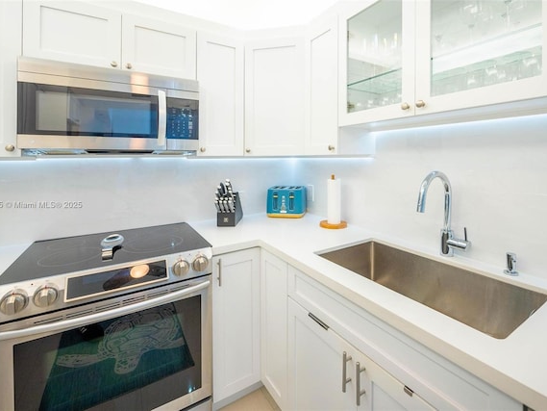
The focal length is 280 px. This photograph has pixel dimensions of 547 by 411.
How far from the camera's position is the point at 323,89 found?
162 cm

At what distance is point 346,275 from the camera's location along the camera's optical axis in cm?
108

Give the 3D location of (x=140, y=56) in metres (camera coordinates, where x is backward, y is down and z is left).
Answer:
(-1.45, -0.79, 0.70)

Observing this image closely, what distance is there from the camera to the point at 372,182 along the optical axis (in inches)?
68.3

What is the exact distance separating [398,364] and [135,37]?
183 cm

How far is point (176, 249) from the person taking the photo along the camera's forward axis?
139 cm

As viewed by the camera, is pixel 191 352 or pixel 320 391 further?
pixel 191 352

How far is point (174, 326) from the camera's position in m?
1.34

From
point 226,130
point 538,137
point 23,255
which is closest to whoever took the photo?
point 538,137

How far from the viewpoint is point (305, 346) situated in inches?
50.0

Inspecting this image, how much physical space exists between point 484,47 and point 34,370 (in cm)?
206

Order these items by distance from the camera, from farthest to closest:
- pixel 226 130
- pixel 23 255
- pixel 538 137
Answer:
pixel 226 130, pixel 23 255, pixel 538 137

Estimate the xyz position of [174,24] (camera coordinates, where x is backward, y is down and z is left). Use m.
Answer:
(-1.52, -1.00, 0.55)

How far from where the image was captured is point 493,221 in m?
1.20

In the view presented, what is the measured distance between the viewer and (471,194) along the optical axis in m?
1.26

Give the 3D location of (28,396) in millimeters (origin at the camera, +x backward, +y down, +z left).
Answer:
(-1048, 736, 948)

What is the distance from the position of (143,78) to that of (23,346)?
1267 millimetres

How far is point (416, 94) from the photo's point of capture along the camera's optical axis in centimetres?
113

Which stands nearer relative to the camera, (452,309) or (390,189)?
(452,309)

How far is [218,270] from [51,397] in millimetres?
823

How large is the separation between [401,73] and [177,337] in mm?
1595

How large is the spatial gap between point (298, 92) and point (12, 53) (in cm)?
143

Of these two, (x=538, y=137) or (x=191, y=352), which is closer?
(x=538, y=137)
